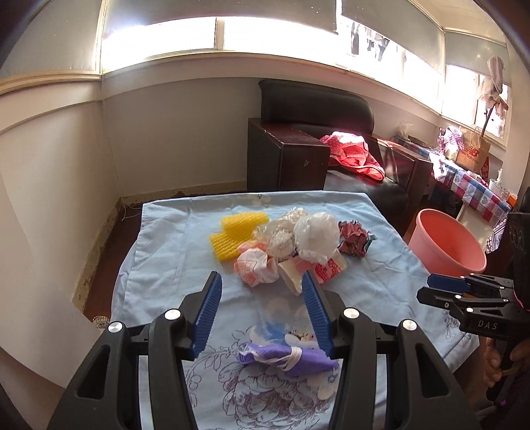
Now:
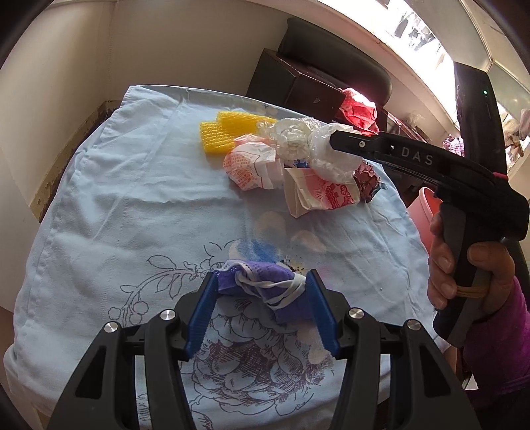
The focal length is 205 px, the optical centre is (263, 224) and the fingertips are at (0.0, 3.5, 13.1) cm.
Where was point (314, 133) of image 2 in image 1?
[296, 228]
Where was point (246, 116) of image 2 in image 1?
[243, 219]
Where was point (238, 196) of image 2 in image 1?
[249, 292]
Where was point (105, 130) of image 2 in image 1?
[137, 253]
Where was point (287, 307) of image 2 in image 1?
[292, 369]
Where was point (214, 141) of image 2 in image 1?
[223, 251]
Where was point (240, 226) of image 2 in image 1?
[255, 314]
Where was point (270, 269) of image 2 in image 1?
[272, 352]
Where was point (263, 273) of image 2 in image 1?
[268, 355]
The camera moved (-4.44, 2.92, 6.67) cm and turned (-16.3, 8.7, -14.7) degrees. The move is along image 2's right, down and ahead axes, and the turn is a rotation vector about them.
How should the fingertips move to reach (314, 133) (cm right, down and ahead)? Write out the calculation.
Match in image 1: (296, 228)
Lens distortion: too large to triangulate
Depth ≈ 18.3 cm
Right of the camera ≈ 5.0 cm
Down from the camera ≈ -9.0 cm
From the fingertips = (right, down, depth) - fingertips = (5.0, -9.0, 18.3) - (0.0, 3.5, 13.1) = (5.0, -12.5, 5.2) cm
Between the fingers? no
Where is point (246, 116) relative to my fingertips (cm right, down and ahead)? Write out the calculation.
Match in image 1: (243, 219)
Lens distortion: too large to triangulate
Depth ≈ 24.2 cm
Right of the camera ≈ -2.1 cm
Down from the camera ≈ -14.2 cm
From the fingertips = (right, down, depth) - fingertips = (-2.1, -14.2, 24.2) - (0.0, 3.5, 13.1) = (-2.1, -17.7, 11.1) cm
Between the fingers? no
